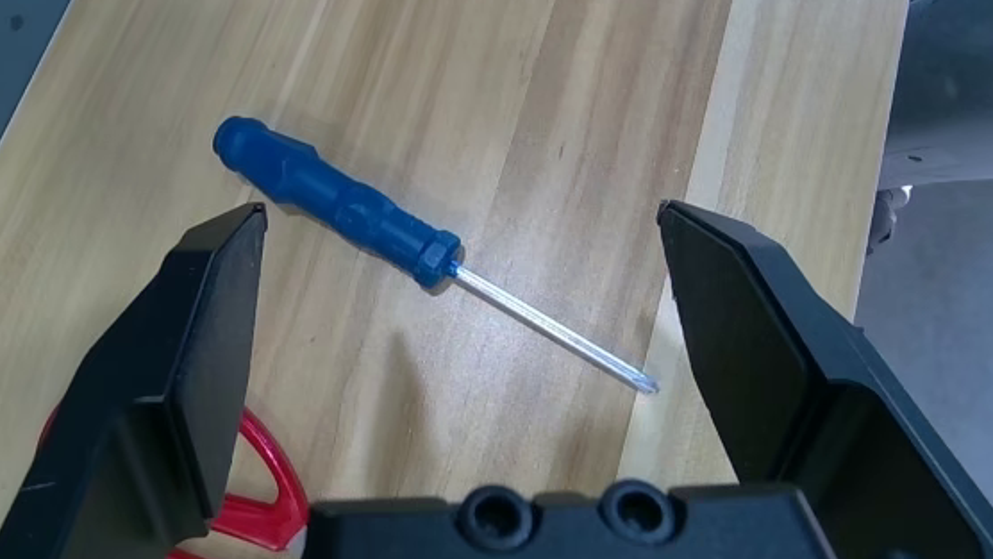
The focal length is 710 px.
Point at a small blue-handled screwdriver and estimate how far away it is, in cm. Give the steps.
Location: (343, 199)
Edge pixels: (217, 130), (655, 384)
Span in pixels = sqrt((655 - 217)^2 + (384 - 130)^2) = 506 px
Actual span: about 15.6 cm
Distance from the camera = focal length * actual span / span in pixels = 710 * 15.6 / 506 = 21.9 cm
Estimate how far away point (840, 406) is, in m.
0.081
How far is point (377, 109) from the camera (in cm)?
24.1
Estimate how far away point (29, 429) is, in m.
0.224
